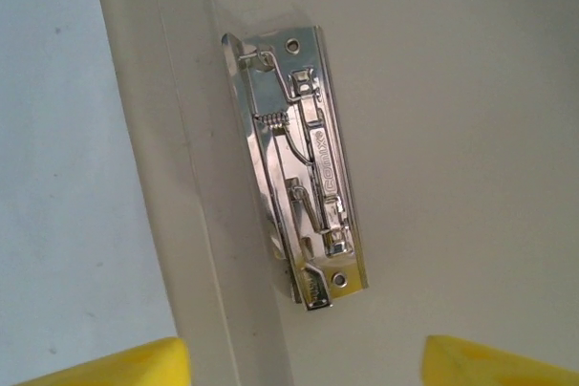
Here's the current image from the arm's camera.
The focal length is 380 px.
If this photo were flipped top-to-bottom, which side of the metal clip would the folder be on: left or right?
Right.
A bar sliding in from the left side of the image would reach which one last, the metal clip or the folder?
The folder.
